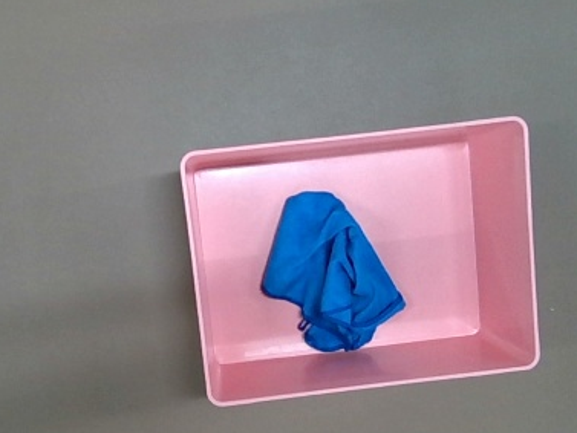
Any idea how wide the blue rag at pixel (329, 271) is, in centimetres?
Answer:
approximately 10.2 cm
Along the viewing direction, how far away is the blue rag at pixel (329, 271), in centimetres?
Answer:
approximately 60.0 cm
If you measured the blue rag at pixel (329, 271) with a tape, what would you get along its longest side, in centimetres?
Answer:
approximately 15.1 cm
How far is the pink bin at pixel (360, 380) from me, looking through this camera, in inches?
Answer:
approximately 22.7 in
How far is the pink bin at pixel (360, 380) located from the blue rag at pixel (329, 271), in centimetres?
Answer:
approximately 11.1 cm
